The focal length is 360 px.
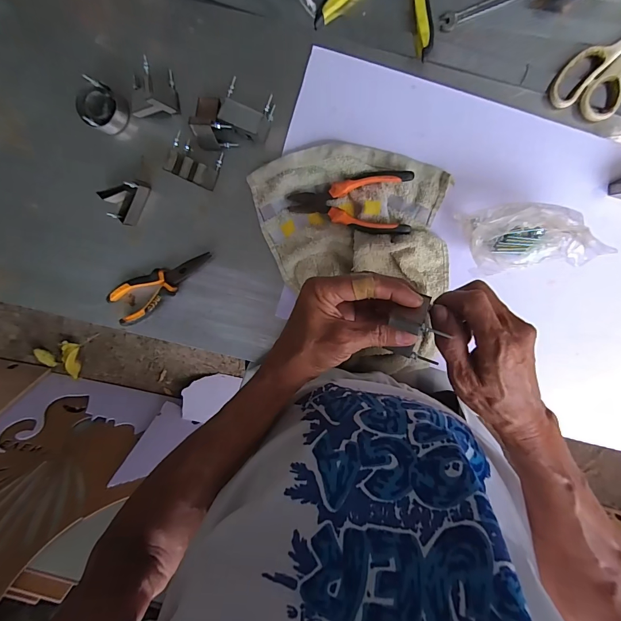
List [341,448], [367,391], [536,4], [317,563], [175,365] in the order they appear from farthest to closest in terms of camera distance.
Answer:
[175,365] → [536,4] → [367,391] → [341,448] → [317,563]

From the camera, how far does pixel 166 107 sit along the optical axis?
1.497 ft

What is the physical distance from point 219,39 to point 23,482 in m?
1.21

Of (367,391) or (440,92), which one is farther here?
(440,92)

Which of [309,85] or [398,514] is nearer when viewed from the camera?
[398,514]

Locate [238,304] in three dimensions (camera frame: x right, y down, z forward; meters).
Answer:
(-0.100, -0.008, 0.503)

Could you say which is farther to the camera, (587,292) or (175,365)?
(175,365)

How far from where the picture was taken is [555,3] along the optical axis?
40.6 centimetres

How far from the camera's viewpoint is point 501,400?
0.28 meters

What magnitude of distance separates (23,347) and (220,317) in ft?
4.23

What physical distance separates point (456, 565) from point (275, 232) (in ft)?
1.27

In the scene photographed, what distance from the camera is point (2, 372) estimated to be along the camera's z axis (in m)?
1.29

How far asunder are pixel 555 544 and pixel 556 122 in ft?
1.48

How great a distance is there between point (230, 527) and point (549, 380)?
0.45 metres

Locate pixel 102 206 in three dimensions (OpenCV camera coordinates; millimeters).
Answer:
(-299, -149, 516)

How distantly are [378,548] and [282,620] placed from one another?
0.253 feet

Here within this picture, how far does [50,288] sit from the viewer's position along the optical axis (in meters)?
0.52

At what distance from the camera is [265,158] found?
1.533 feet

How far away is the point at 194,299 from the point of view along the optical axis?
514 millimetres

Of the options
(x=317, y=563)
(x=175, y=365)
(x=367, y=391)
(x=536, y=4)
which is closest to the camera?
(x=317, y=563)

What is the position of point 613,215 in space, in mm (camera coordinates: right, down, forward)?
(368, -116, 436)

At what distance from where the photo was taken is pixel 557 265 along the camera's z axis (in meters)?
0.45

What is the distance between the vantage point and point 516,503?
0.34 m
